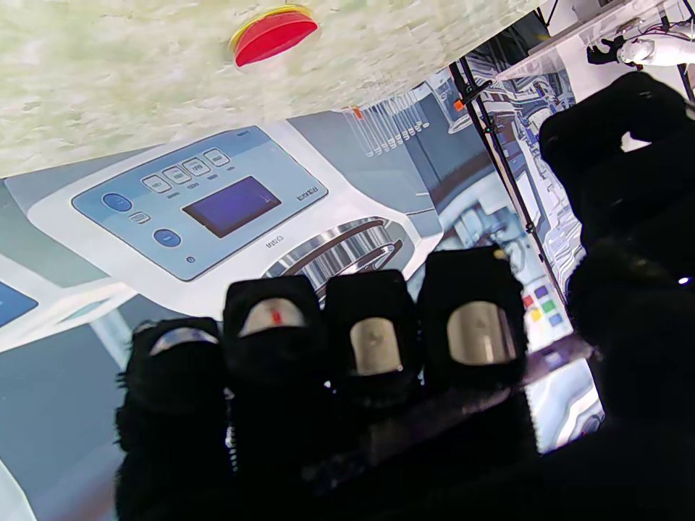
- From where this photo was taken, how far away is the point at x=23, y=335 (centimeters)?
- approximately 42.5 centimeters
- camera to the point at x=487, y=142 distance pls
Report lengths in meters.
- approximately 1.182 meters
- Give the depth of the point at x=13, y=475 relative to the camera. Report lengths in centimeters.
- approximately 39.1 centimeters
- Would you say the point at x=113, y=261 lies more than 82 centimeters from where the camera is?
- nope
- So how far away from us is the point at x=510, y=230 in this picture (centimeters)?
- approximately 116.3 centimeters
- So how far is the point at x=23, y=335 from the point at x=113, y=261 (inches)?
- approximately 4.5 inches
